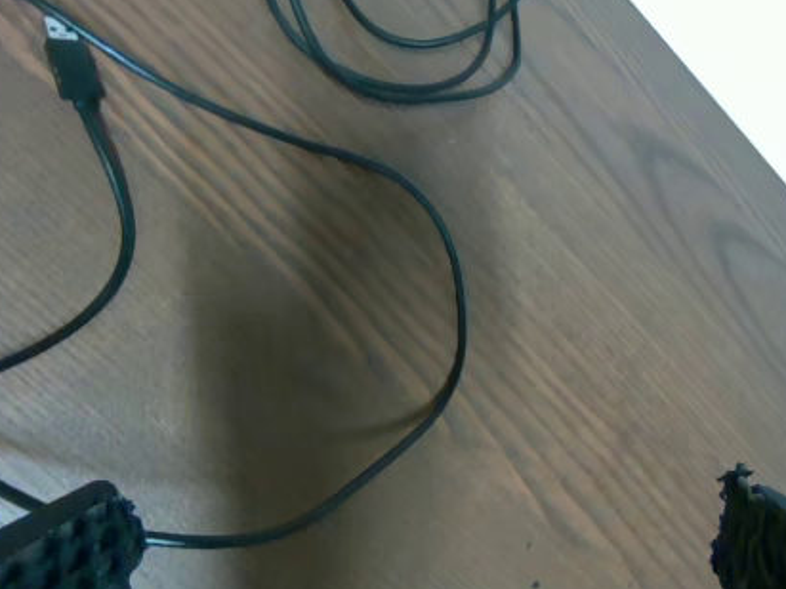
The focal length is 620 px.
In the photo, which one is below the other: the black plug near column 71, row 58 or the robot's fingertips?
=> the robot's fingertips
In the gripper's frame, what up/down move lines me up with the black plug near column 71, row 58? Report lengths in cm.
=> up 5.1 centimetres
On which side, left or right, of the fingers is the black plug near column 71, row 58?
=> left
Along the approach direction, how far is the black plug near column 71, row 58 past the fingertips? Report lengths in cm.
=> 22.0 centimetres
